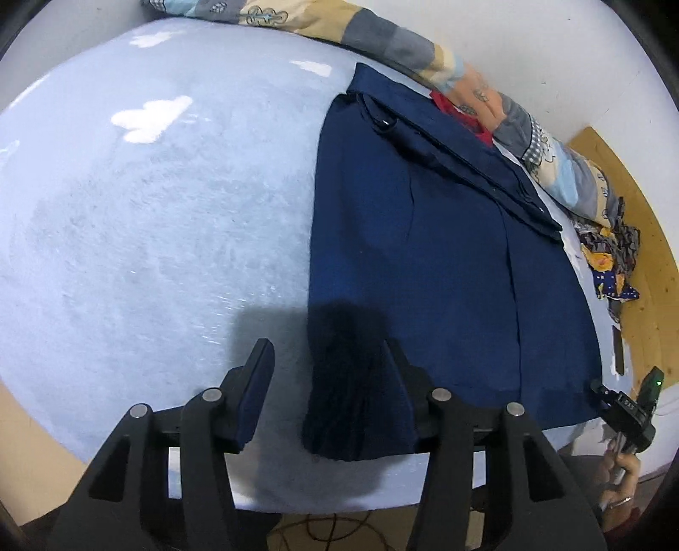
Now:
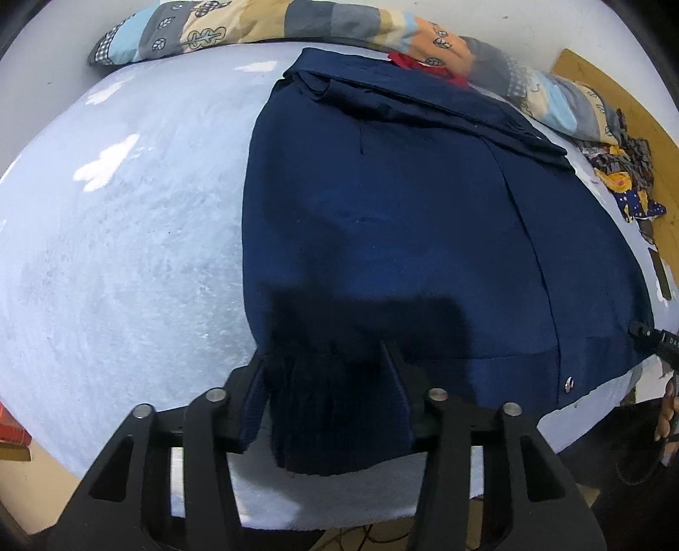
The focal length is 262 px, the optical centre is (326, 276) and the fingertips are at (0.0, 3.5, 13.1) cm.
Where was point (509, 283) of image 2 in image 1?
[496, 330]
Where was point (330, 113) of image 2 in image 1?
[387, 149]
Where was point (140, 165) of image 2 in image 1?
[194, 134]
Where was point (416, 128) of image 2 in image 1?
[448, 180]
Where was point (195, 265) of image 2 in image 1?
[262, 262]
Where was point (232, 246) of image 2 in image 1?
[299, 253]
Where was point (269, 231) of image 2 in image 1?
[336, 252]
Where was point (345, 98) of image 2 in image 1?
[405, 141]
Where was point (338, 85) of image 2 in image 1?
[400, 124]
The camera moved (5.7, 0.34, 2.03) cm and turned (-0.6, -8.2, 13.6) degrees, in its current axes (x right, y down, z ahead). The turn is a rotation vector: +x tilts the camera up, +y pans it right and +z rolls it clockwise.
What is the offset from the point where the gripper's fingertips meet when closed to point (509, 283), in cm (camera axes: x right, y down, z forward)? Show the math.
Same point in image 1: (496, 330)
Lens distortion: too large to triangulate
Depth ≈ 14.8 cm
Right of the camera ≈ 12.6 cm
Down from the camera ≈ 0.5 cm
From the fingertips = (right, down, depth) - fingertips = (12.6, 0.5, 14.8) - (0.0, 3.5, 13.1) = (12.6, -3.0, 1.7) cm
Would closing now pinch that exact spot? no
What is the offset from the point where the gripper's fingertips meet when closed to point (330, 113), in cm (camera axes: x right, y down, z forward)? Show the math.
Same point in image 1: (387, 149)
Lens distortion: large, but it mostly cancels out here
Corrected for the turn = (387, 149) rotated by (0.6, 8.2, -13.6) degrees = (394, 125)
Shift in x = 394 - 330 = 64 px
Pixels from centre = 394 - 326 = 68 px
Depth = (focal length · move right - pixels from centre · move ahead) / shift = (262 · 5.7 - 68 · 2.03) / 64 = (1493.4 - 138.04) / 64 = 1355.36 / 64 = 21.2 cm
Right of the camera ≈ 0.4 cm
Down from the camera ≈ -15.4 cm
From the fingertips = (right, down, depth) - fingertips = (0.4, -15.4, 21.2) - (0.0, 3.5, 13.1) = (0.4, -18.9, 8.1) cm
Would closing now pinch that exact spot? no
